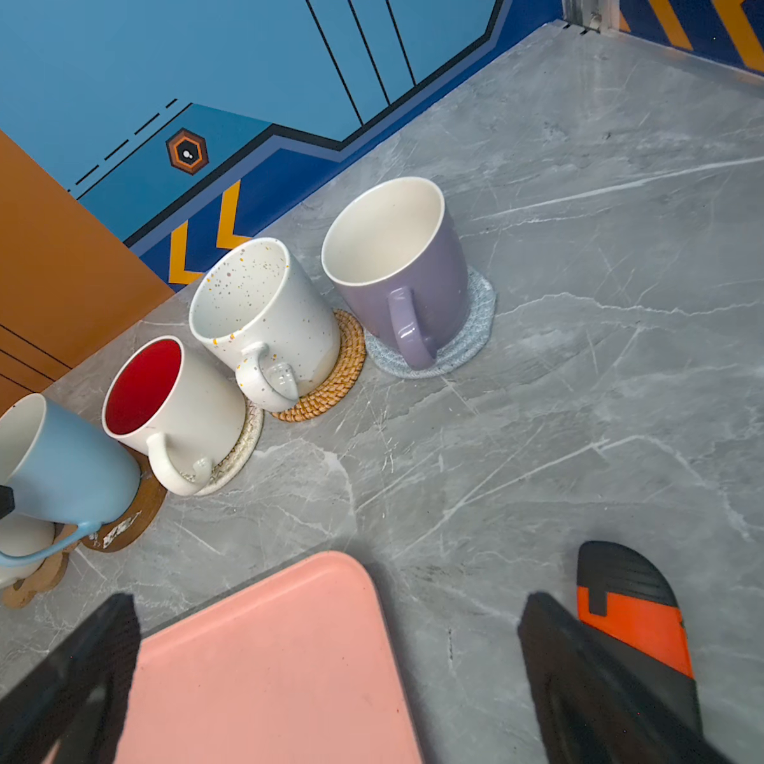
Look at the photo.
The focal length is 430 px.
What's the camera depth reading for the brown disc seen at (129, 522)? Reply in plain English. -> The camera is 37.6cm from the brown disc seen at (129, 522).
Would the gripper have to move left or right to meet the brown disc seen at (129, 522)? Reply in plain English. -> It's left for the brown disc seen at (129, 522).
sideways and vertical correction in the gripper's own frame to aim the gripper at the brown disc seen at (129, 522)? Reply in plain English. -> To center the brown disc seen at (129, 522) on the tool axis, the gripper moves 17.6cm left and 19.3cm down.
